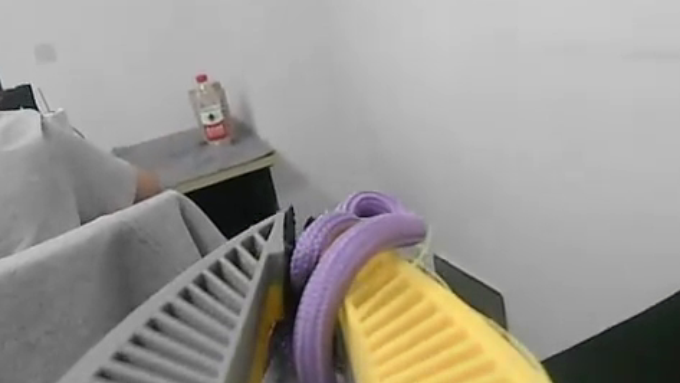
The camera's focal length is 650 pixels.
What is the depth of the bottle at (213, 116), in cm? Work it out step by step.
True size ≈ 22.4 cm
Edges: (201, 73), (220, 141)
Size in pixels = √((220 - 201)² + (141 - 73)²) = 71 px
Depth = focal length · true size / size in pixels = 650 · 22.4 / 71 = 205.1 cm
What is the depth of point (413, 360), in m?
0.091
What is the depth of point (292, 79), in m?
2.006
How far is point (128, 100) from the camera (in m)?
2.040
